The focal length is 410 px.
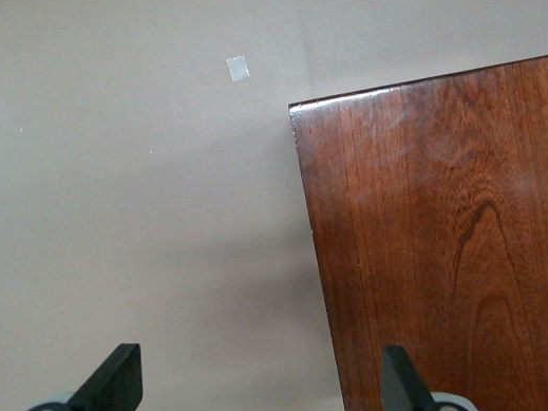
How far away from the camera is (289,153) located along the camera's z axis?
21.98 inches

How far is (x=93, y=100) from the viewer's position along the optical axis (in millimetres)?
559

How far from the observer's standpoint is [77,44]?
1.797 ft

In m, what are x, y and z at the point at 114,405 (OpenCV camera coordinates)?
(-0.051, 0.064, 0.132)

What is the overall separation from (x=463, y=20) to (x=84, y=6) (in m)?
0.496

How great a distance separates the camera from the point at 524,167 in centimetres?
34.5

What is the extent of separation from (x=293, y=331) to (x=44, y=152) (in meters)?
0.433

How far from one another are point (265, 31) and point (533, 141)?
34.9 cm

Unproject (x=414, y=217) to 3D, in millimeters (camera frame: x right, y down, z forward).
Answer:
(124, 10, 356)

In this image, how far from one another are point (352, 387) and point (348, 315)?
7.2 centimetres

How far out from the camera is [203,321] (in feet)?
1.988

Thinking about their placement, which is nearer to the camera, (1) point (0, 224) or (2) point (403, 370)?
(2) point (403, 370)

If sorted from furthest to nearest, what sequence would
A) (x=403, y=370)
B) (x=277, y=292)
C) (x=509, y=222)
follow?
(x=277, y=292) > (x=509, y=222) > (x=403, y=370)

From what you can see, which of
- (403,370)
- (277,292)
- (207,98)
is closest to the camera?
(403,370)

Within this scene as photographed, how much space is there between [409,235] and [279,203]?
0.241m

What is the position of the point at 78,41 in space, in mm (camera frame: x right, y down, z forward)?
(-260, -218, 547)

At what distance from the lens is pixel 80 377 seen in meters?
0.631

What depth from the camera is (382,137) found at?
347 mm

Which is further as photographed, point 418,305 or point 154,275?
point 154,275

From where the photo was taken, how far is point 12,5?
0.544 meters

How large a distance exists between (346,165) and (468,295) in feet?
0.537

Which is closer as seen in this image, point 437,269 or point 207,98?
point 437,269

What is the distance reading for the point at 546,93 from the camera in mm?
335
